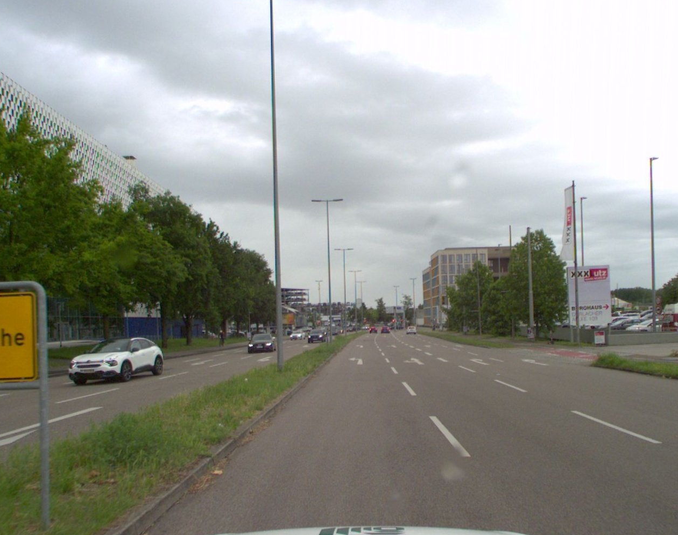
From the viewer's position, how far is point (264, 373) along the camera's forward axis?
1524 cm

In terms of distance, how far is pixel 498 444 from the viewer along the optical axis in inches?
265

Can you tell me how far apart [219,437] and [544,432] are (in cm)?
471

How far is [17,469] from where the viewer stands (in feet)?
16.1

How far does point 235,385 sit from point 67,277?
24.9 metres

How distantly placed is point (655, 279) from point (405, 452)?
1553 inches

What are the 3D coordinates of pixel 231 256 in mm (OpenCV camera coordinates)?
(-12021, -1010, 59796)

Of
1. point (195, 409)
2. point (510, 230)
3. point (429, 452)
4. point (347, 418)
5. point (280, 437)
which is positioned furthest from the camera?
point (510, 230)

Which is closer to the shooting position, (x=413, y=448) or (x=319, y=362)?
(x=413, y=448)

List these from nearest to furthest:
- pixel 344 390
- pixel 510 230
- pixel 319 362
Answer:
1. pixel 344 390
2. pixel 319 362
3. pixel 510 230

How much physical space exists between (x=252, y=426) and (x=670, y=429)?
641 cm

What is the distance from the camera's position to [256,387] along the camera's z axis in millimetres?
11975

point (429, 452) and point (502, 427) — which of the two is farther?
point (502, 427)

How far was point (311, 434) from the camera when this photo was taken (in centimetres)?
747

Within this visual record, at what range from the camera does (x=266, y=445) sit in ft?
22.1

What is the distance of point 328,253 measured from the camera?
44.0 metres

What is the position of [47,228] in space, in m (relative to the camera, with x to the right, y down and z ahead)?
(-15.78, -2.00, 29.21)

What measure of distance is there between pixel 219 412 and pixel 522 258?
142ft

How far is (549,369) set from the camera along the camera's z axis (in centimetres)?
1901

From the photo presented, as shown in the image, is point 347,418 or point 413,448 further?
point 347,418

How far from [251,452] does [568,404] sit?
7155mm

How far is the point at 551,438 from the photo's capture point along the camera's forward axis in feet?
23.1

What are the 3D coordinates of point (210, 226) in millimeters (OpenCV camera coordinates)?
(-14483, -4431, 60399)
